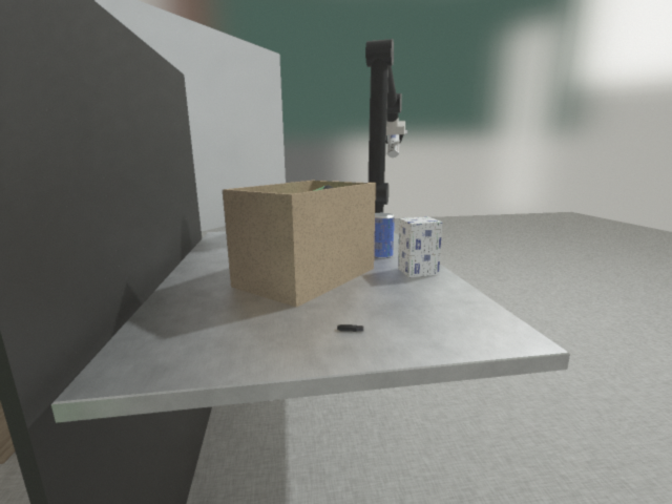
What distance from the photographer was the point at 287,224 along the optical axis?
0.685 meters

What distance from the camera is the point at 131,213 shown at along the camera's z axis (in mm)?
779

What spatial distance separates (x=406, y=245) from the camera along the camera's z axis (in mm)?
882

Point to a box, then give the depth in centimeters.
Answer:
[419, 246], 86.6 centimeters

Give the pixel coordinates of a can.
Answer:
(383, 235)

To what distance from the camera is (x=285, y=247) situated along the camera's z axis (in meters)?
0.702

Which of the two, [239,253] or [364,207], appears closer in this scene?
[239,253]

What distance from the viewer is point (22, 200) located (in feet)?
1.486

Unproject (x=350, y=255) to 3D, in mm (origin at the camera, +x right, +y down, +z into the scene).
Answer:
(33, 9, 851)

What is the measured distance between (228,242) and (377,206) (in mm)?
591

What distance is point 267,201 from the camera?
70.3 cm

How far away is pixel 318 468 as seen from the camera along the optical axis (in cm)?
117.5

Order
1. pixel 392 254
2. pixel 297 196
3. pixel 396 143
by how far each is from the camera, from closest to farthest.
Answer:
pixel 297 196, pixel 392 254, pixel 396 143

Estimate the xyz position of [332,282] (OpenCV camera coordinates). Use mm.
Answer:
(-8, 68, 808)

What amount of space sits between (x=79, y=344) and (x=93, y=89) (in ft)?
1.433

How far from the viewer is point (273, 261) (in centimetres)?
73.0

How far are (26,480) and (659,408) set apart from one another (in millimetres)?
1942

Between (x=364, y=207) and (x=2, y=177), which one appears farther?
(x=364, y=207)

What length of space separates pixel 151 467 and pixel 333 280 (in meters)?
0.583
